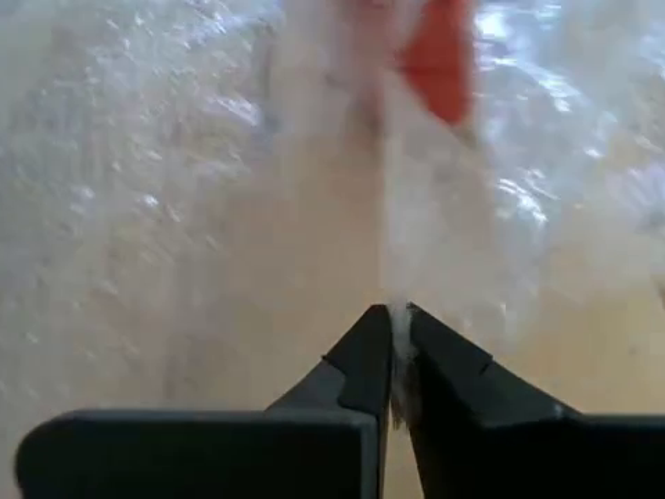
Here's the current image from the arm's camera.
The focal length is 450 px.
Not the pixel distance, the real one: how far is the spot at <201, 241> from the spot at <194, 338>? In centimetres, please.
=> 4.1 centimeters.
Determine whether the spot at <201, 241> is positioned at a distance of less than 8 centimeters from the camera. True or false?
=> False.
From this vantage point, how far off is the spot at <194, 338>? In centimetres, please.
=> 15.5 centimeters.
What's the depth to the spot at <560, 258>? In centimetres, please.
=> 15.9 centimeters.
For the spot at <409, 377> and the spot at <136, 290>, whose distance to the camera is larger?
=> The spot at <136, 290>.
Guess how far the spot at <259, 355> is from the lens. In centimetres, please.
=> 15.0 centimeters.
Let me check the distance from the spot at <579, 239> to the spot at <560, 258>. In centimetres, please.
=> 1.2 centimeters.
Can you tell how far the spot at <579, 239> is from the camera? In centimetres, please.
=> 16.2 centimeters.
